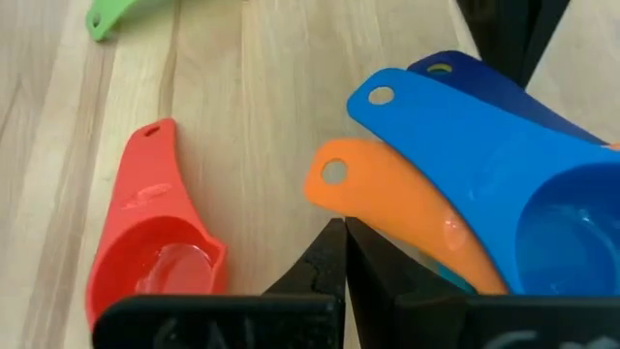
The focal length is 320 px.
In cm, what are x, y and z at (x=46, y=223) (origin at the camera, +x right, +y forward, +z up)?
(-15.4, 18.1, -2.7)

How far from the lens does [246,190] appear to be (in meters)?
0.176

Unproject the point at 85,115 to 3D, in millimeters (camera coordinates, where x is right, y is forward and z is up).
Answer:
(-148, 204, 40)

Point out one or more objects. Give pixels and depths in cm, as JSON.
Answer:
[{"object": "orange handle", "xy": [388, 203], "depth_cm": 10.0}, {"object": "blue handle", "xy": [455, 126], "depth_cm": 10.0}]

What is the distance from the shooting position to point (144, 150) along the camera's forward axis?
172 millimetres

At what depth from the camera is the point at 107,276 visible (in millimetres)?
142

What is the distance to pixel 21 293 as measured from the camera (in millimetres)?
169

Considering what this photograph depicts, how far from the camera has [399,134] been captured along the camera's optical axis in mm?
104

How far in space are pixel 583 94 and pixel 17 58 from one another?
37.1 centimetres

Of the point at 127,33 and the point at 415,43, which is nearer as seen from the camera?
the point at 415,43

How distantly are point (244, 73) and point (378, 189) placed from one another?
0.456 feet

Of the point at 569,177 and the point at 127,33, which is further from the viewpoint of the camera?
the point at 127,33

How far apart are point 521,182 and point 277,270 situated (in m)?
0.114

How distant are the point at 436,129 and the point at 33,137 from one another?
0.797ft

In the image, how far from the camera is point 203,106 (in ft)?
0.648

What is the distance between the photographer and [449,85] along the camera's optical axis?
109 mm

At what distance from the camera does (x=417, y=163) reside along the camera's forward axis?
0.323ft

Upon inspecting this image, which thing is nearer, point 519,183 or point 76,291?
point 519,183
